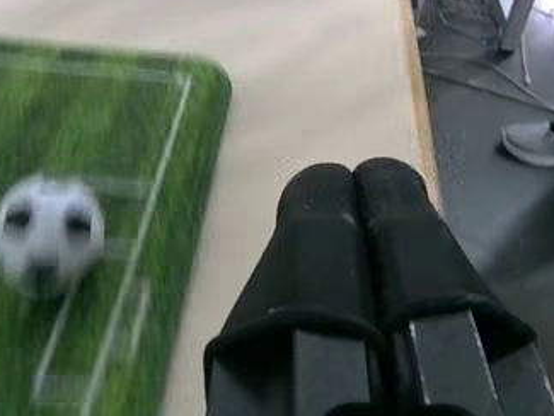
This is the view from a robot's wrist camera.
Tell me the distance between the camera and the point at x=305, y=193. Somewhere near 3.5 inches.
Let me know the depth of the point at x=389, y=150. Looks like 8.0 inches.
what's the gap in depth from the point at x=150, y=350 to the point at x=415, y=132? By about 2.3 inches.
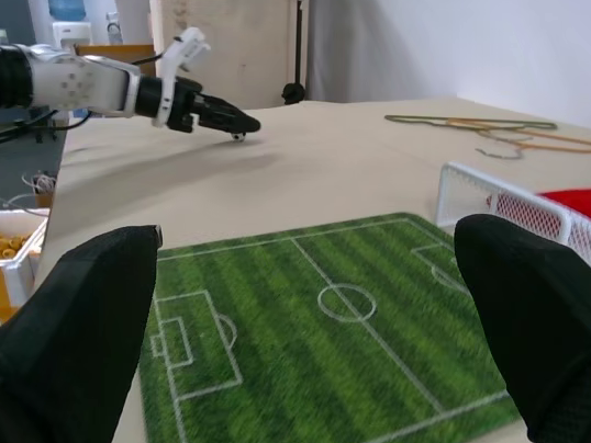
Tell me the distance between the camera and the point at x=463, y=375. Somewhere near 8.3 inches.
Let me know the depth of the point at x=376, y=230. Looks like 14.0 inches.
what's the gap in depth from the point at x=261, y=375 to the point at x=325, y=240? By about 5.1 inches.
